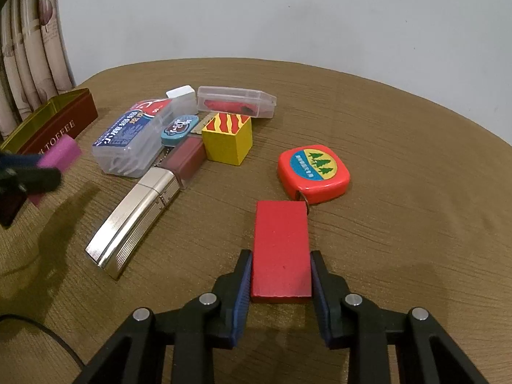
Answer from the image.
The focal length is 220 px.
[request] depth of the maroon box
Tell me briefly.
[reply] It's roughly 157 millimeters from the lens.
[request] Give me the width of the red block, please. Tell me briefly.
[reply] I'd estimate 30 millimeters.
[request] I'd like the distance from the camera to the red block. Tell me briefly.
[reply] Approximately 115 millimeters.
